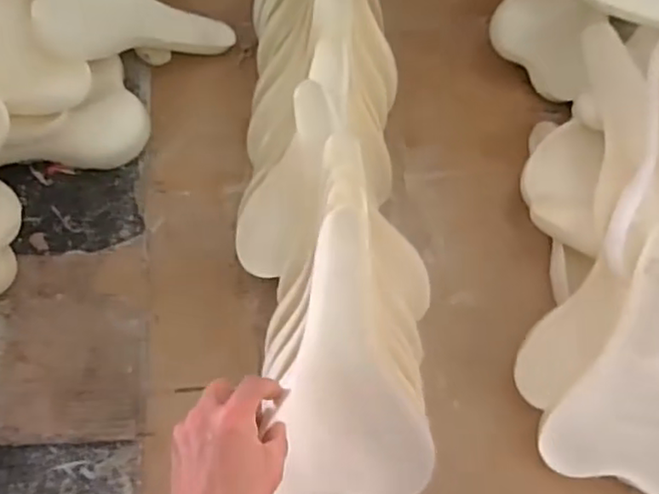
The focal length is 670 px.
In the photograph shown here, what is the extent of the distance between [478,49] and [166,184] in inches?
18.09

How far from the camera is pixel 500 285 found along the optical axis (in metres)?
0.76

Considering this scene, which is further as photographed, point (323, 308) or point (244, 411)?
point (323, 308)

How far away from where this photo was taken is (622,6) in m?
0.72

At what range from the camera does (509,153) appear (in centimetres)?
84.9

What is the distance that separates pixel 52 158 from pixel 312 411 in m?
0.47

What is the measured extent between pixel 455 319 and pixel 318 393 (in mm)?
229

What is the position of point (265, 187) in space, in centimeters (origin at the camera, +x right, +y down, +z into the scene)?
(-7.1, -6.2, 71.4)

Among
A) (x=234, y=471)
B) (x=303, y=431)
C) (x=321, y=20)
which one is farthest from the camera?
(x=321, y=20)

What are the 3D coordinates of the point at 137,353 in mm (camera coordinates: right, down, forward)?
(-215, 119, 721)

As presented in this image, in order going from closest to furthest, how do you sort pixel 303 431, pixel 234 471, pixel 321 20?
pixel 234 471
pixel 303 431
pixel 321 20

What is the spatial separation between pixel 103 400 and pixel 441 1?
67.7 centimetres

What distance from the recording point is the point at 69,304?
73.3cm

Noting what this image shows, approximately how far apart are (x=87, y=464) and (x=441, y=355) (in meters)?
0.40

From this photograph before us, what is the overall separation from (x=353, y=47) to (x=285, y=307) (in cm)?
31.5

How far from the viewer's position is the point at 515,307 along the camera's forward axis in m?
0.74

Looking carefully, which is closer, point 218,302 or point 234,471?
point 234,471

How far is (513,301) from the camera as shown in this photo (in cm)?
75.0

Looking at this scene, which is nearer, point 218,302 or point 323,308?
point 323,308

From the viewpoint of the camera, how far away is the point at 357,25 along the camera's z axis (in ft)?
2.56

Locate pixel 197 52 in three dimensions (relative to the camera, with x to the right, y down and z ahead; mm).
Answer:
(-174, -251, 872)

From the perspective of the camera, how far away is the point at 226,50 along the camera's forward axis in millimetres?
895

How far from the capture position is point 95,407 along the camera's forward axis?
0.68m
